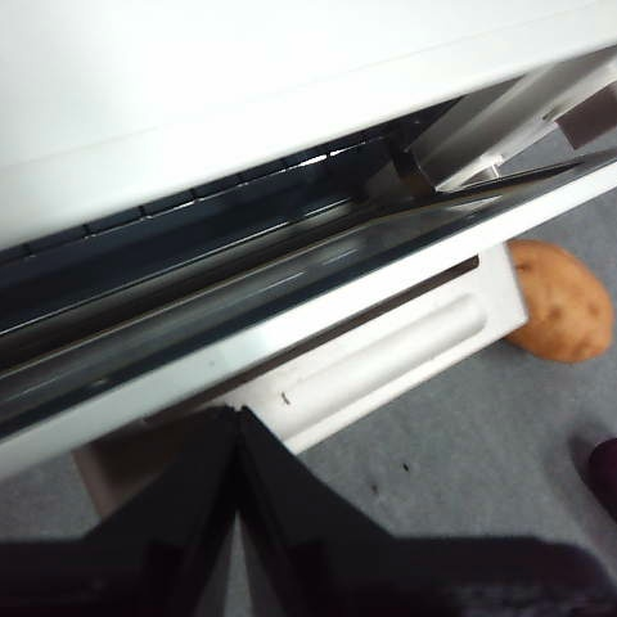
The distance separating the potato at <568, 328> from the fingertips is 29.6 centimeters.
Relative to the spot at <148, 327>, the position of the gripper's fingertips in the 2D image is lower.
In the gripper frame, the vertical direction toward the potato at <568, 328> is down.
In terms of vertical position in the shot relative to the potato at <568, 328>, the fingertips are further down.
